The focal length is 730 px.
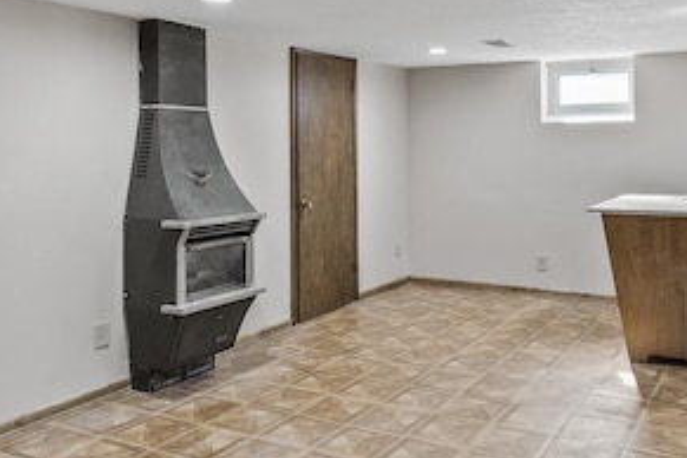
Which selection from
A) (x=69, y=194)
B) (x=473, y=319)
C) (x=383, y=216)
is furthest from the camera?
(x=383, y=216)

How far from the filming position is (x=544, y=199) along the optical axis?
6.12 metres

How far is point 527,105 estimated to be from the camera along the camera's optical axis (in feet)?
20.0

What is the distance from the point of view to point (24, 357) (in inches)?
150

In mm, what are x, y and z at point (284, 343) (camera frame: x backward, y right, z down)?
(-5047, -366, 739)

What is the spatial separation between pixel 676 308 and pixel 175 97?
3.12 m

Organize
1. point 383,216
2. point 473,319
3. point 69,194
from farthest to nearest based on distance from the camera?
point 383,216, point 473,319, point 69,194

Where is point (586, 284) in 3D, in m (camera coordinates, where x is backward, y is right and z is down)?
(-6.02, 2.05, 0.46)

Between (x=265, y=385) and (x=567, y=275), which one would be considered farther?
(x=567, y=275)

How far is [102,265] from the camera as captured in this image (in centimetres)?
413

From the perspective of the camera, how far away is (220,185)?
439cm

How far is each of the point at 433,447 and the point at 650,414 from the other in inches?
44.5

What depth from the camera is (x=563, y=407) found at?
3.69 m

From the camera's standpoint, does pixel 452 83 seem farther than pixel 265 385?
Yes

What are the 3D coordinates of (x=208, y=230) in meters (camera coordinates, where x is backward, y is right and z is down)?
(-4.13, -0.71, -0.01)

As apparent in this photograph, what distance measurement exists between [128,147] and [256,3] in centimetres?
117

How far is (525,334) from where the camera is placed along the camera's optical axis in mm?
5052

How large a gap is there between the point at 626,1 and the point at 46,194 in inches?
119

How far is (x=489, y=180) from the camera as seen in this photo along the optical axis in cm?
636

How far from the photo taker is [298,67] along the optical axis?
212 inches

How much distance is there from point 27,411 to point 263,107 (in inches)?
91.7

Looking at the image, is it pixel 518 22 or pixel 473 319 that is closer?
pixel 518 22

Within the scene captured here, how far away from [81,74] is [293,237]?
6.67ft
